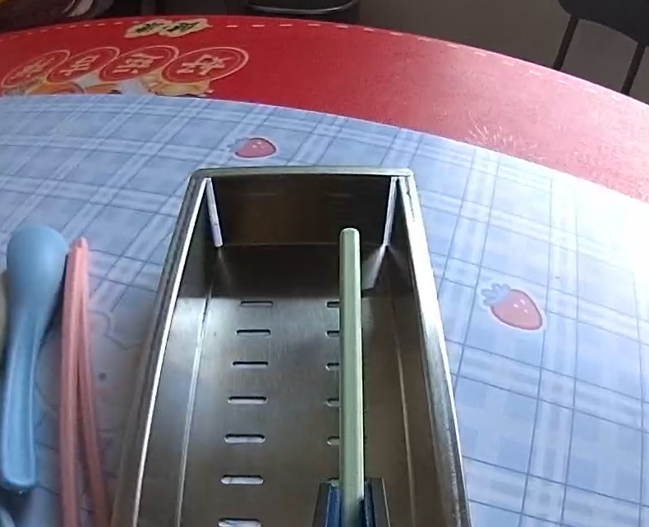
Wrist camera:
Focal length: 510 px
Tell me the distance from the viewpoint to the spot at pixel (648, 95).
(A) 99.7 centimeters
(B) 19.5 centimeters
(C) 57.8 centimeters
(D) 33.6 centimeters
A
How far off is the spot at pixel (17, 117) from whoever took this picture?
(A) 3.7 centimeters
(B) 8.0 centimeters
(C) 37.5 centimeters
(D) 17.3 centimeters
C
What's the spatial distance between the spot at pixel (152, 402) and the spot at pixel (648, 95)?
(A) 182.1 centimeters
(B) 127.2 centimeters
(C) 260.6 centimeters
B
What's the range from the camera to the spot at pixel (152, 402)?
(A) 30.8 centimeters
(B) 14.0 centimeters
B
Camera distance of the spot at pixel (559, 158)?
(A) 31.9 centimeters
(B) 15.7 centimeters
A
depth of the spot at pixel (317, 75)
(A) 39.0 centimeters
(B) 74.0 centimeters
A
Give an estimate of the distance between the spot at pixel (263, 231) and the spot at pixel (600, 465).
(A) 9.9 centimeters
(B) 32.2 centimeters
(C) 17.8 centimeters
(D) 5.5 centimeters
C
